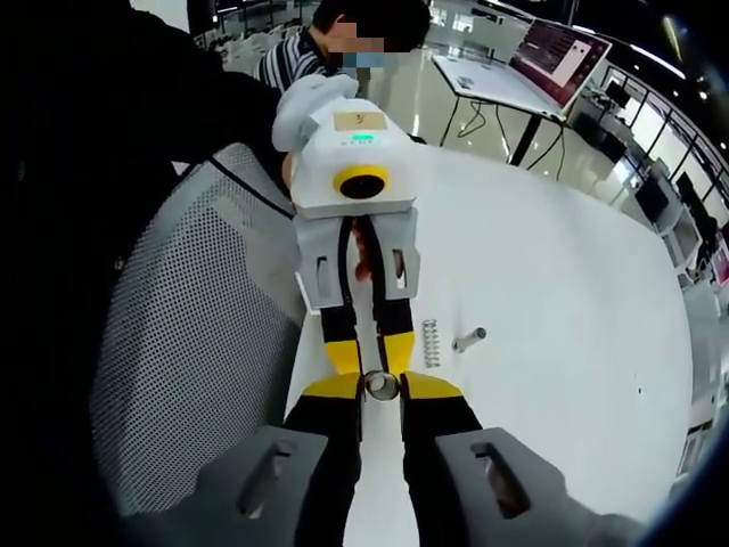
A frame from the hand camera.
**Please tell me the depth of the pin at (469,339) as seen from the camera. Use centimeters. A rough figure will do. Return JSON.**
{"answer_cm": 21}

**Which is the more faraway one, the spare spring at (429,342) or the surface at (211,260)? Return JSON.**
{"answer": "spare spring at (429,342)"}

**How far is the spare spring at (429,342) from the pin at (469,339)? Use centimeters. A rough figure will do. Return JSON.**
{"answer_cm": 5}

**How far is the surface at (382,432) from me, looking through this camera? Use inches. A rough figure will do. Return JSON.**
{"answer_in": 8}

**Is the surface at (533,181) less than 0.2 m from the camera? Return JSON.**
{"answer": false}

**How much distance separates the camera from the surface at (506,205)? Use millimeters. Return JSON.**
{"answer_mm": 366}

